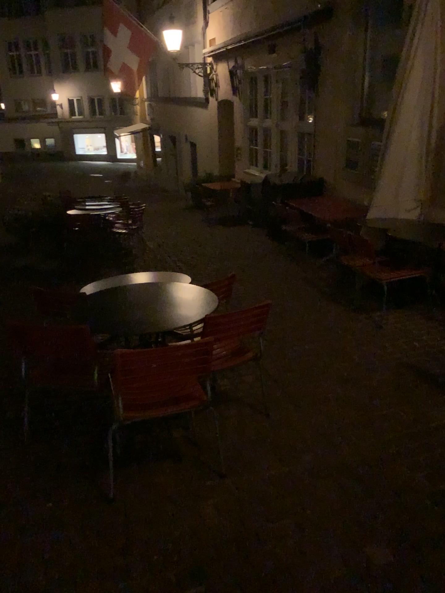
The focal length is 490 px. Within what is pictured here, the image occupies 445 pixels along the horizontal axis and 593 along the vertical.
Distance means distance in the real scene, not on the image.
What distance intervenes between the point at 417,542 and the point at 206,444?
43.6 inches

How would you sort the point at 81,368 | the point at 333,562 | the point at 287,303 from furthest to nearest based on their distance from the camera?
the point at 287,303 > the point at 81,368 > the point at 333,562

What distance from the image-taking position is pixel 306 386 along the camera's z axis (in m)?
3.25

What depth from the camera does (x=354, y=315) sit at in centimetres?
443

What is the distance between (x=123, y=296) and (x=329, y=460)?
1.40 m

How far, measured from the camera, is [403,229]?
4562 mm

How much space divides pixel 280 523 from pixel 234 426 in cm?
79

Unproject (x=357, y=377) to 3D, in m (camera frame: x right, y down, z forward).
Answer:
(0.91, 0.59, 3.33)

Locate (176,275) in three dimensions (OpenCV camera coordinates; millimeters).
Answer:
(-289, -92, 3146)

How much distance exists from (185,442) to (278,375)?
3.24 ft

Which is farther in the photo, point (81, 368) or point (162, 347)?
point (81, 368)

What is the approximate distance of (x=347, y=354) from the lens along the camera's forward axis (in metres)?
3.69

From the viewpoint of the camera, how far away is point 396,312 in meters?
4.38

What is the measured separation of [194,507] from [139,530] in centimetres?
26

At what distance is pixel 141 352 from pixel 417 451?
1505mm

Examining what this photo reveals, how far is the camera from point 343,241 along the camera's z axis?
14.9ft

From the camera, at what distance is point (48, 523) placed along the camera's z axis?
2102mm

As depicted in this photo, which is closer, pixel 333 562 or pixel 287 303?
pixel 333 562

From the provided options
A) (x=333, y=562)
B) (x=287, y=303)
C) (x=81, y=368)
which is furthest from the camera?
(x=287, y=303)

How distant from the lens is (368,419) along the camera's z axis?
2820mm

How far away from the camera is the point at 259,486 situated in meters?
2.31

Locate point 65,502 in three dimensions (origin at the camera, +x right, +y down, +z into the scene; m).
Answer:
(-0.71, 0.96, 2.22)
